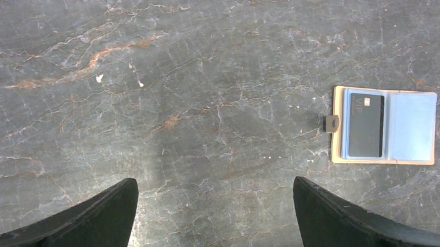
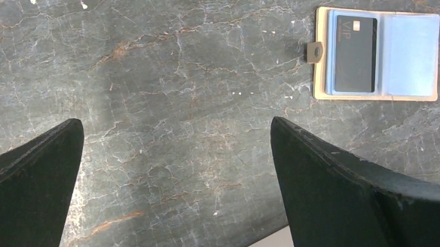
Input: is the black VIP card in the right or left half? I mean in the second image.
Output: right
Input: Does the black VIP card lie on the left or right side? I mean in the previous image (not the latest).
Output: right
